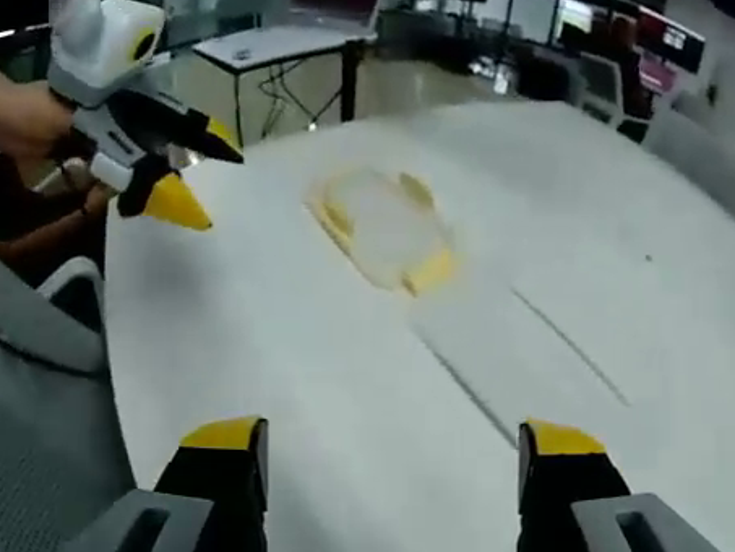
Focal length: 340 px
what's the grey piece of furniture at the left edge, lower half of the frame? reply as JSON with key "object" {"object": "chair"}
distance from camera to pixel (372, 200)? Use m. 0.390m
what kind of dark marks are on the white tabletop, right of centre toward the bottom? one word Lines
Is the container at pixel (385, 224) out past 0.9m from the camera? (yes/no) no
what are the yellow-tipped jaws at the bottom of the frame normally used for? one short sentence They're used to grip and hold objects.
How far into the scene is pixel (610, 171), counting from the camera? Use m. 0.531m
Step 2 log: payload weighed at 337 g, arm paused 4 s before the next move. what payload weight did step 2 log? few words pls 337 g
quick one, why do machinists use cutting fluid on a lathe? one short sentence It cools and lubricates the cut so the tool lasts longer and the finish is better.
